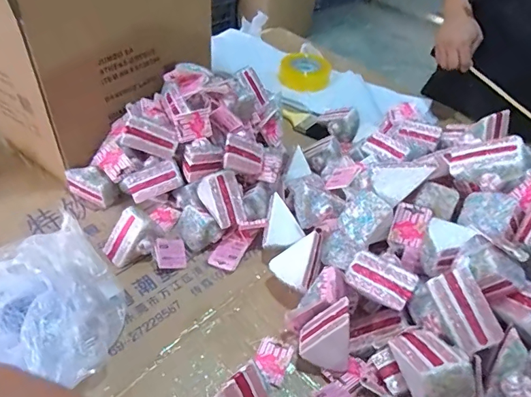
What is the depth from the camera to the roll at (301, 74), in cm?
113.0
